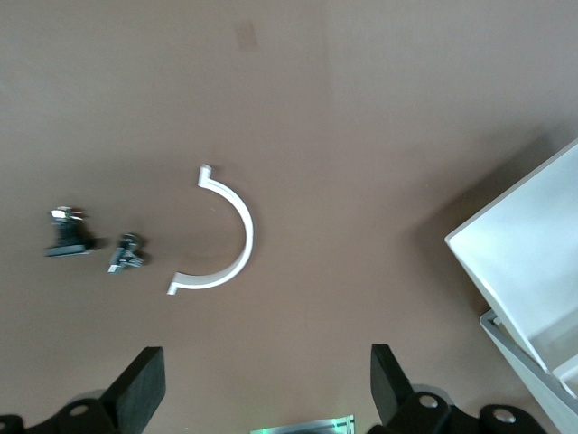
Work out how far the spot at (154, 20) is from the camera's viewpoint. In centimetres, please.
40.9 cm
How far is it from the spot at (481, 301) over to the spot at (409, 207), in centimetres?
22.6 cm
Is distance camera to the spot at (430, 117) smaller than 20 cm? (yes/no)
no
